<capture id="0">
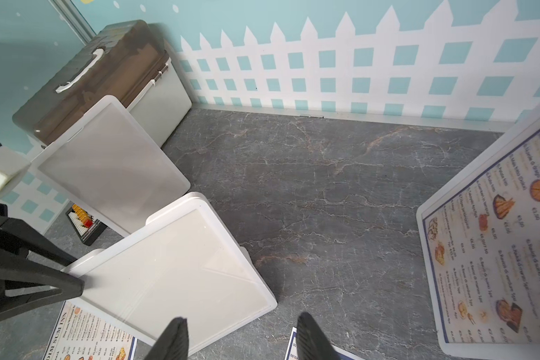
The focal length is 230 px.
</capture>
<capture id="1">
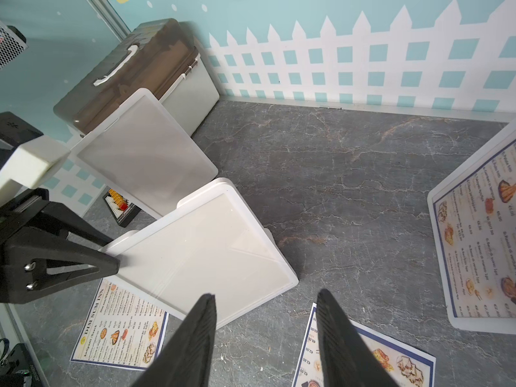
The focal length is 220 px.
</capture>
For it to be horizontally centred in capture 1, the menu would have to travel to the left.
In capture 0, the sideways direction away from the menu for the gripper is left.
